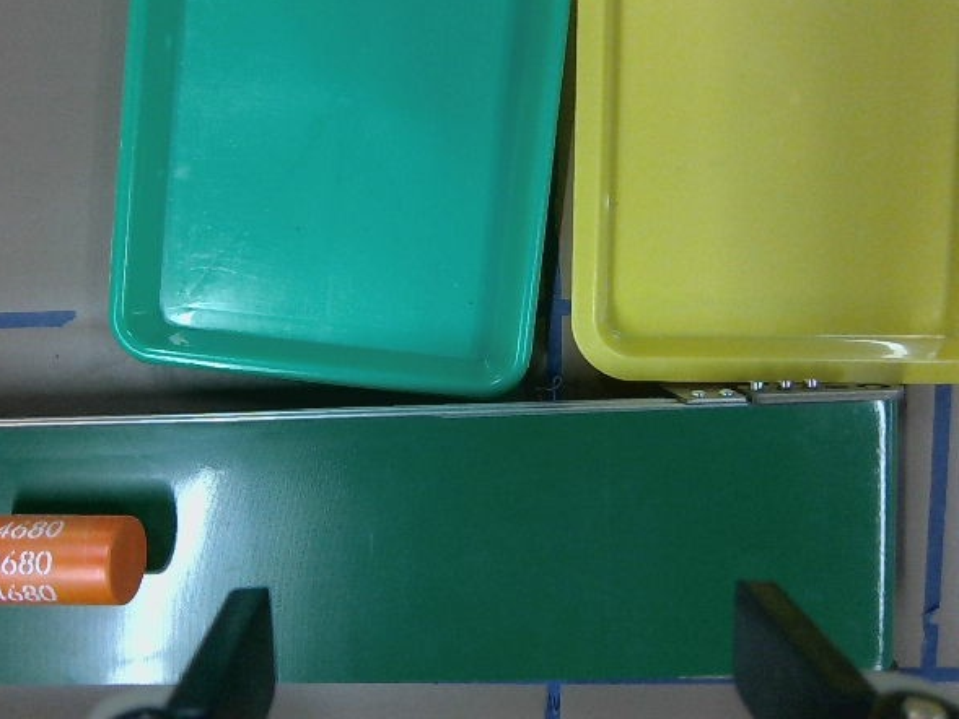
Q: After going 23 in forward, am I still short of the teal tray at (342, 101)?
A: Nope.
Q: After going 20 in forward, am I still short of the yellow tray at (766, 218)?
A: Nope.
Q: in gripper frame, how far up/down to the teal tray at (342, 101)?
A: Up 6.3 in.
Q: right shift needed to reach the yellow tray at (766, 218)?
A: Yep.
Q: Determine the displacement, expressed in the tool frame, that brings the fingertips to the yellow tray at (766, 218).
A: Right 7.1 in / up 3.6 in / forward 12.0 in.
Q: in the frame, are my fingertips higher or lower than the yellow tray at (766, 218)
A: Lower.
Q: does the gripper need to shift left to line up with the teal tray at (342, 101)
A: Yep.
